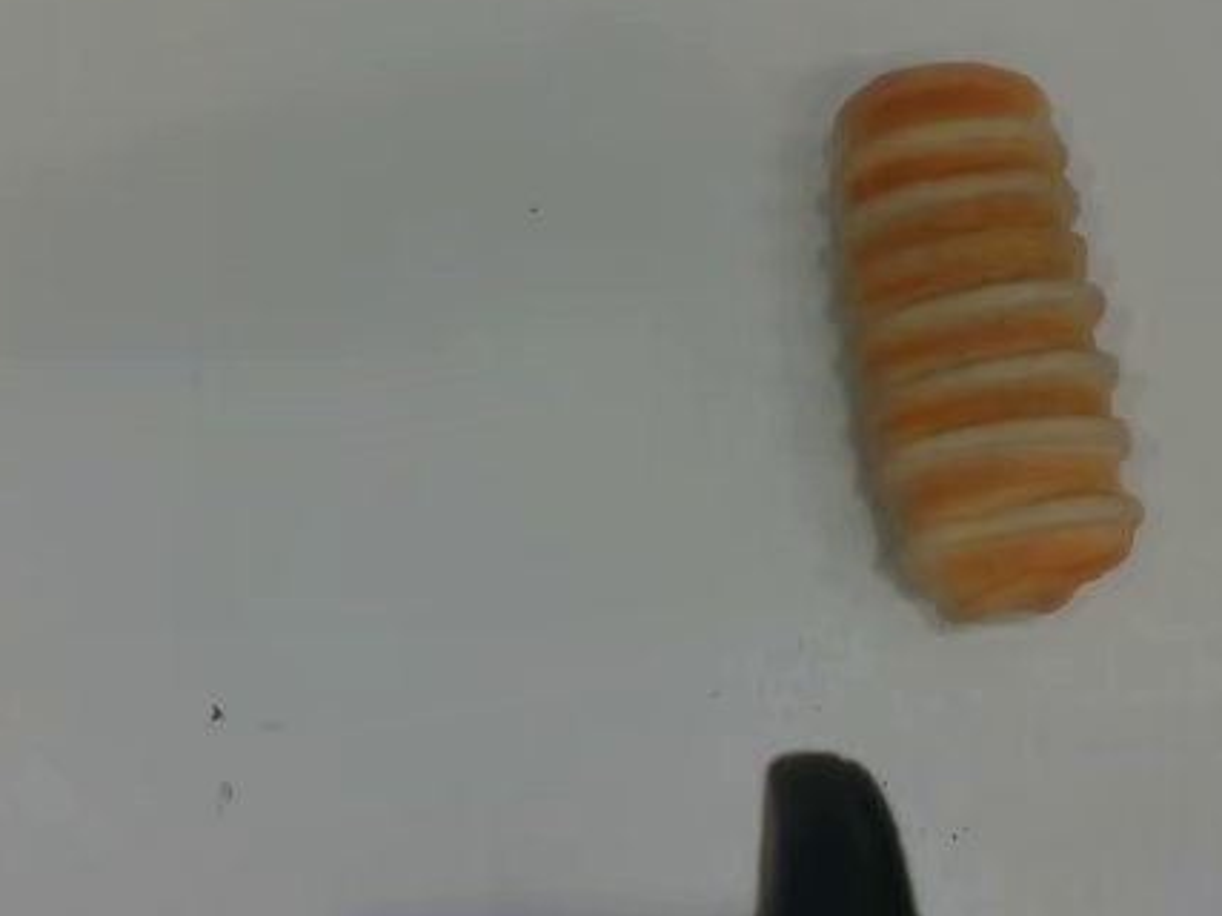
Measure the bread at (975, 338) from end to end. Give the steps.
Real span: about 14.3 cm
Opposite edges: (928, 68), (1024, 612)
Span in the image = sqrt((1024 - 928)^2 + (612 - 68)^2) = 552 px
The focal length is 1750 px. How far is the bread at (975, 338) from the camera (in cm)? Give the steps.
Depth = focal length * real span / span in the image = 1750 * 14.3 / 552 = 45.3 cm
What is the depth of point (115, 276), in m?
0.49
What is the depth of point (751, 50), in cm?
50.0
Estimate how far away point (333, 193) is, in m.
0.50
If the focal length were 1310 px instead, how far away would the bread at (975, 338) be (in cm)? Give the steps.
Depth = focal length * real span / span in the image = 1310 * 14.3 / 552 = 33.9 cm
